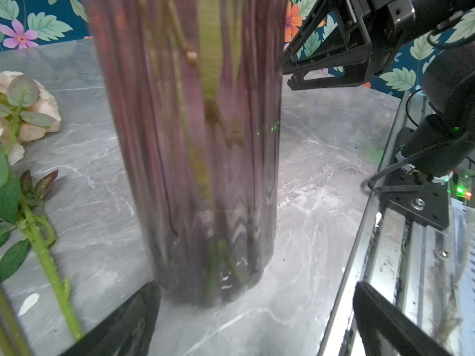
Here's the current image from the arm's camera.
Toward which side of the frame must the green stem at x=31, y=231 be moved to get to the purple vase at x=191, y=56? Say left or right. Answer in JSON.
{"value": "right"}
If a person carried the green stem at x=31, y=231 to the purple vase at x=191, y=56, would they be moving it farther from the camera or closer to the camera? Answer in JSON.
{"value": "closer"}
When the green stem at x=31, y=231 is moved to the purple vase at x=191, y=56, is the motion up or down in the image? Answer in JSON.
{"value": "up"}
